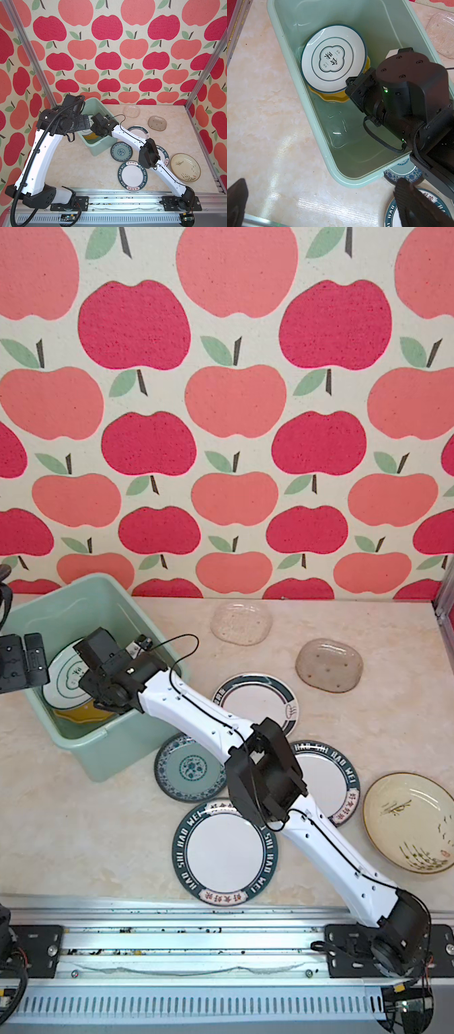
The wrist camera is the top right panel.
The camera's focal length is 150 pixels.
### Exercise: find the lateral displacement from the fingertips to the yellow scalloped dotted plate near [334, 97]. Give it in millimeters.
right: 38mm

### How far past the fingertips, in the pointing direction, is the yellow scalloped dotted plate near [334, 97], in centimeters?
about 31.6cm

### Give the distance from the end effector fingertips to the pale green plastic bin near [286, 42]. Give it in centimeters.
about 23.4cm

